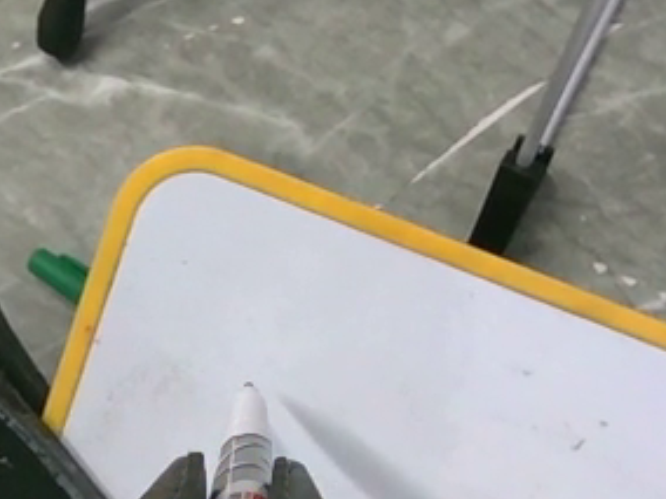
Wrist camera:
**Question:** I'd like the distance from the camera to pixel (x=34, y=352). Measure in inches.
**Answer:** 13.5

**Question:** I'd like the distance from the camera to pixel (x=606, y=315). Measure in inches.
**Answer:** 8.3

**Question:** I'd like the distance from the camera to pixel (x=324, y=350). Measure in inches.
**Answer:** 8.4

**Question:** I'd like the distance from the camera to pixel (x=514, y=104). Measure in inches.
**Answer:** 14.2

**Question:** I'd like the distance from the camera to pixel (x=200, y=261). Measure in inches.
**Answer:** 8.4

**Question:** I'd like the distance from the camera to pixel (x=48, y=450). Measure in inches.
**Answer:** 8.3

